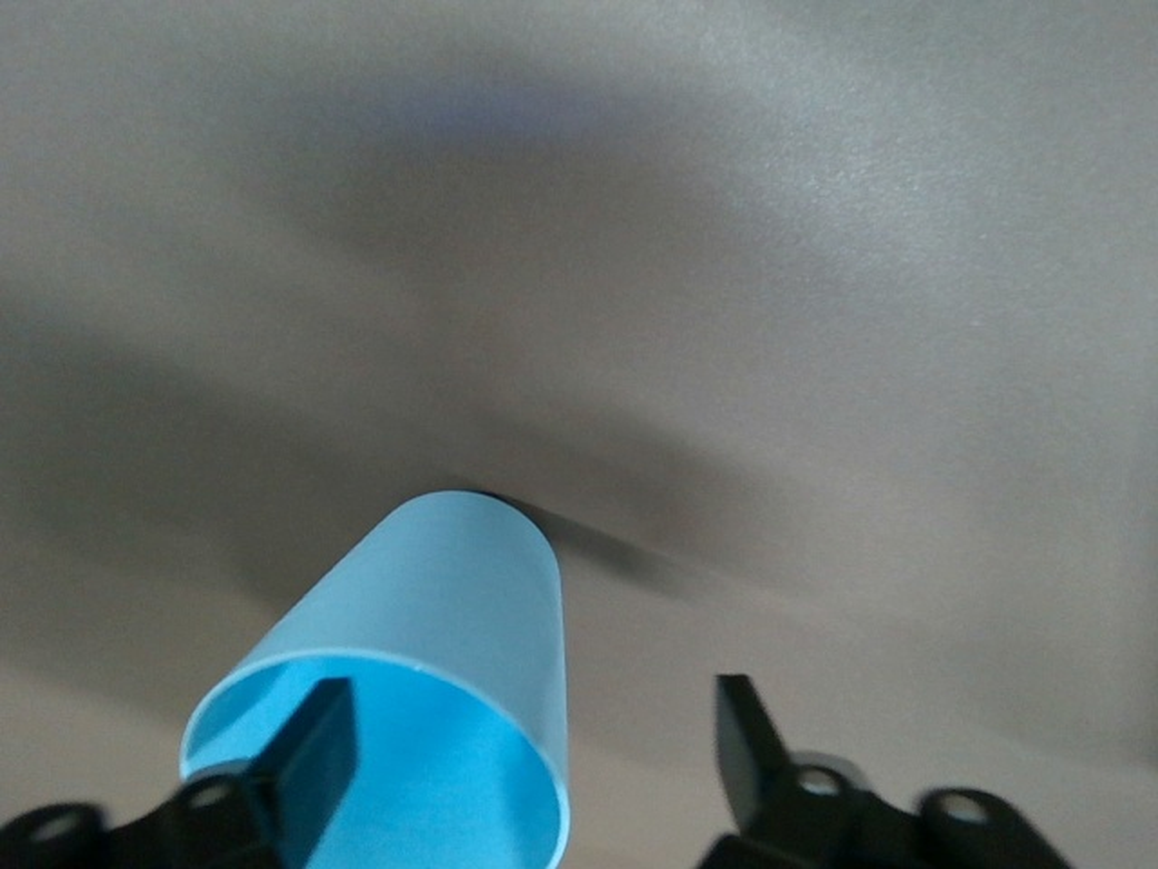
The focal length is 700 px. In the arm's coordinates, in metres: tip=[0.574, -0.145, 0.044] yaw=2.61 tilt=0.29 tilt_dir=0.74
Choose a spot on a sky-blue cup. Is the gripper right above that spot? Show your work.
Sky-blue cup: pixel (440, 611)
Spot straight below the gripper: (557, 584)
Error right in the image ≈ -0.015 m
Error up in the image ≈ 0.037 m (measured parallel to the ground, though from here the point appears below the landing spot)
Image right, in the arm's axes = (cos(yaw), sin(yaw)) = (cos(2.61), sin(2.61)) = (-0.862, 0.507)
Image up, in the arm's axes = (-sin(yaw), cos(yaw)) = (-0.507, -0.862)
Move = error right * image right + error up * image up = -0.015 * (-0.862, 0.507) + 0.037 * (-0.507, -0.862) = (-0.006, -0.039) m
Goal = tip + move = (0.574, -0.145) + (-0.006, -0.039) = (0.568, -0.184) m
Length of the move = sqrt((-0.006)^2 + (-0.039)^2) = 0.039 m
Lined up (within 0.02 m)? 0.039 >= 0.02, so no
